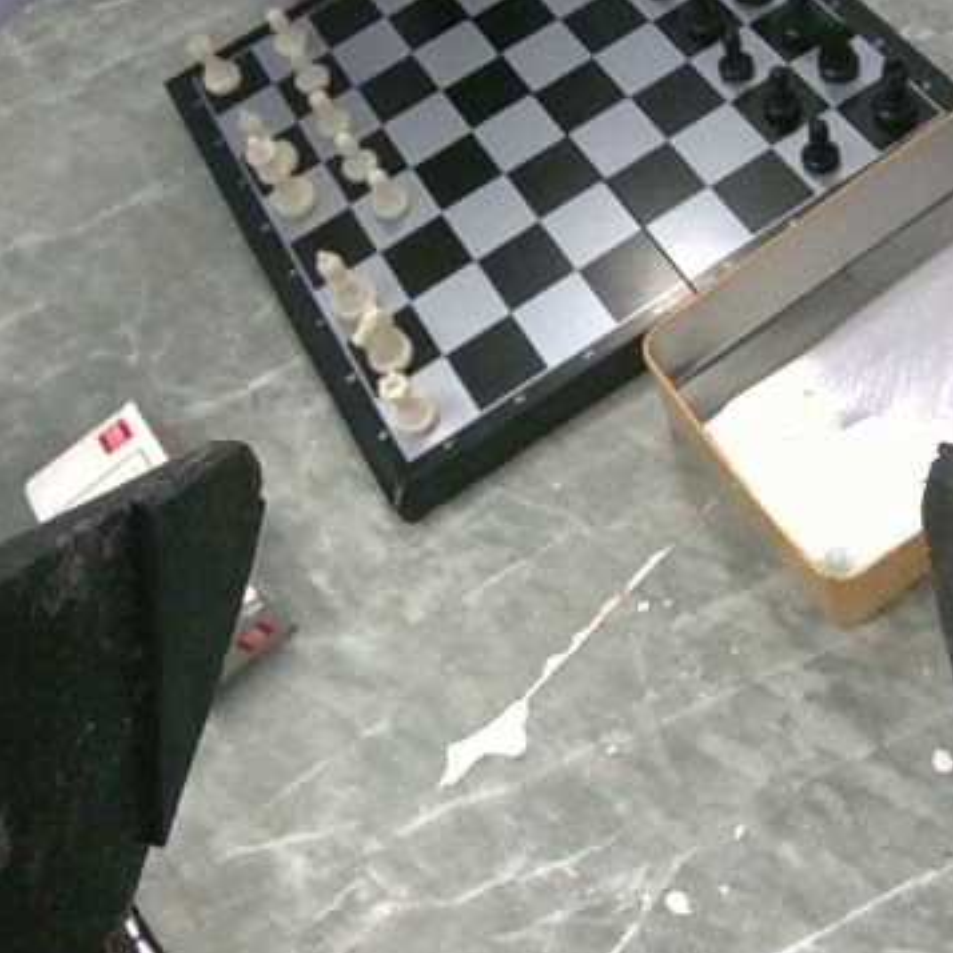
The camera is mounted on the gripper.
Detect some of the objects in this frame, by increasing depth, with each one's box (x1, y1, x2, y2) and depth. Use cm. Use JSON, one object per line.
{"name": "white chess piece", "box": [379, 371, 438, 435], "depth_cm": 44.4}
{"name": "white chess piece", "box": [352, 304, 414, 374], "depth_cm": 45.1}
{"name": "black chess piece", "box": [873, 59, 918, 136], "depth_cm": 47.0}
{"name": "white chess piece", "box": [315, 251, 376, 320], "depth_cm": 47.3}
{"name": "black chess piece", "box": [817, 21, 860, 85], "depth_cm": 48.4}

